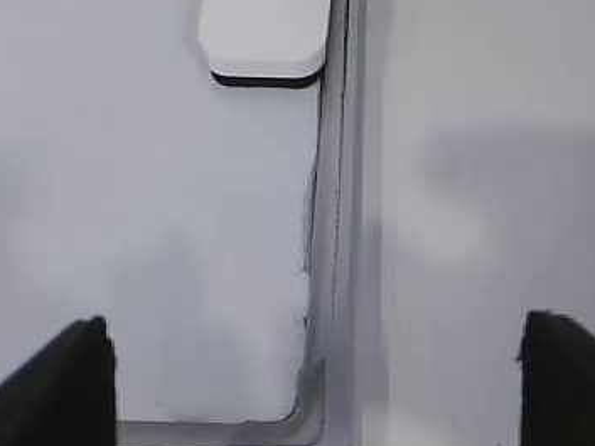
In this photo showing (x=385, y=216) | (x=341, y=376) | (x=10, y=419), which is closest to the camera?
(x=10, y=419)

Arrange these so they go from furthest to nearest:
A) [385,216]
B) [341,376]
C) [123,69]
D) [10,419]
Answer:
[123,69], [385,216], [341,376], [10,419]

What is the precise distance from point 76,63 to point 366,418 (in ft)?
0.75

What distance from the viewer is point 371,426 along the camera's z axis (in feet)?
1.02

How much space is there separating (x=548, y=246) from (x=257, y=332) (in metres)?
0.13

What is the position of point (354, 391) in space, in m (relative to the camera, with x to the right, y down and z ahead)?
(0.021, 0.063, 0.310)

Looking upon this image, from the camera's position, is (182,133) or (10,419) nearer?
(10,419)

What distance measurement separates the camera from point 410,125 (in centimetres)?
38.6

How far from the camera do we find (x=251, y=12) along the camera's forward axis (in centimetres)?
38.5

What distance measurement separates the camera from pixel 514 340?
326 millimetres

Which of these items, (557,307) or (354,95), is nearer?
(557,307)

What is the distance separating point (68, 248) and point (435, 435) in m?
0.17

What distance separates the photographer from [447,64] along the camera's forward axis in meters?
0.41

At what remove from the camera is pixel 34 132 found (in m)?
0.39

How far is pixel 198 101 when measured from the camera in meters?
0.40

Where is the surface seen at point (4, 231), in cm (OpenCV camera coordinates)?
(-12.6, 0.3, 36.1)

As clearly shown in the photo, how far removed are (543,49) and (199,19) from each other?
0.18 metres

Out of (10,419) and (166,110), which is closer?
(10,419)

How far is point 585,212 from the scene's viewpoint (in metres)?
0.35

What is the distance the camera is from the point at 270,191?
1.201 feet

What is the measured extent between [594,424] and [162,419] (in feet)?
0.77

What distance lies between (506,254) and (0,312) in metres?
0.21

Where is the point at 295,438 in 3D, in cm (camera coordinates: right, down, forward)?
(0.0, 7.4, 28.7)
